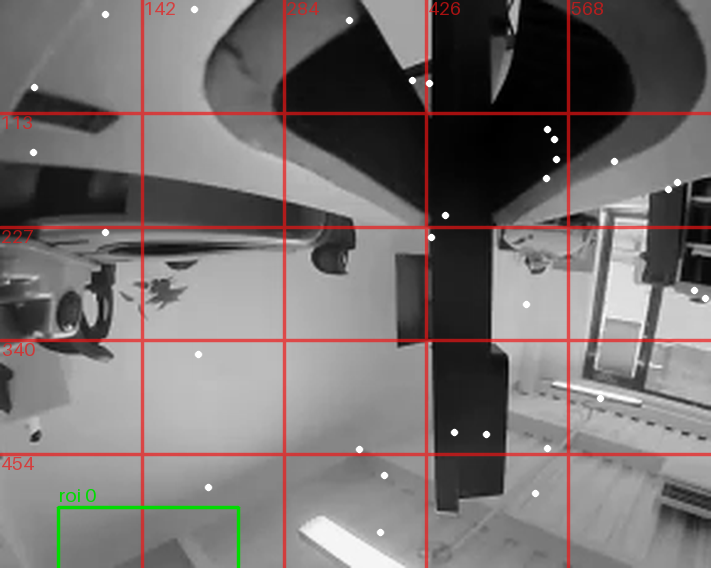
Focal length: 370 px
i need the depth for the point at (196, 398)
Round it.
2.3 m
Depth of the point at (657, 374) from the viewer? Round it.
3.8 m
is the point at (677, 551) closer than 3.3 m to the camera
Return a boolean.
true
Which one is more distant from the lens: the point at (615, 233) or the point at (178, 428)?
the point at (615, 233)
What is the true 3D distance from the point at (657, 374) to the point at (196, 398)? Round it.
5.2 m
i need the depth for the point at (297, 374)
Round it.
2.7 m
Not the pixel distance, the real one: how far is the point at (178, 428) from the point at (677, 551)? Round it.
3.6 m
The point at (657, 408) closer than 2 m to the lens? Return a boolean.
false
